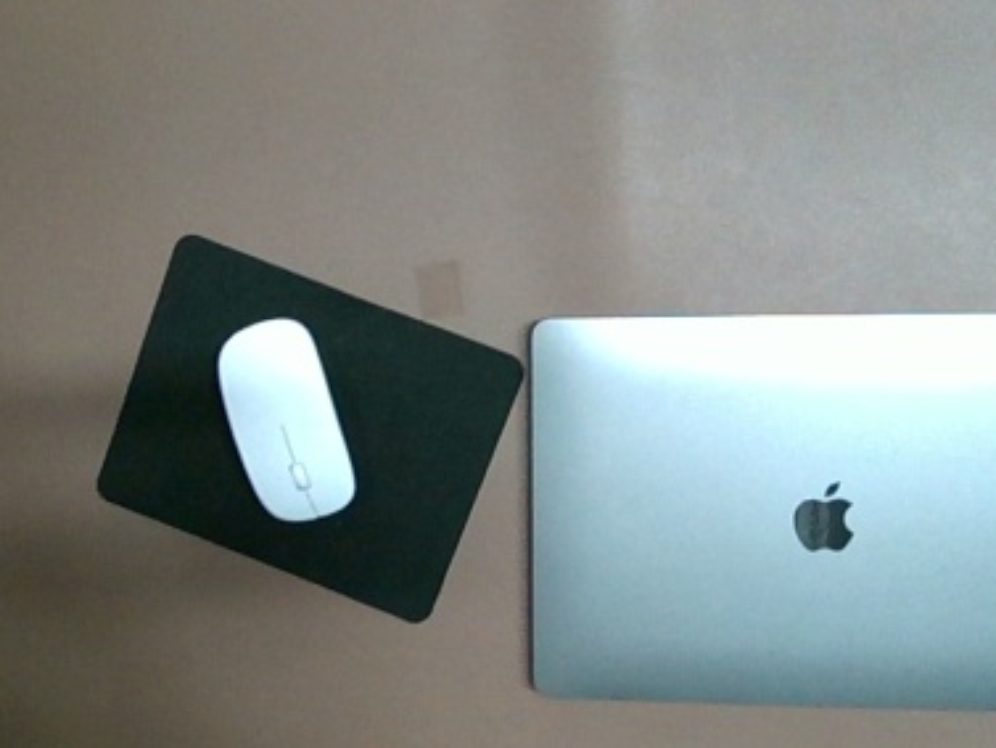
To fit around the white mouse seen at (286,432), the fingers should spread 58 mm.
Relative to the camera, the silver-grey laptop seen at (815,511) sits at a depth of 539 mm.
Tip to tip, the white mouse seen at (286,432) measures about 110 mm.
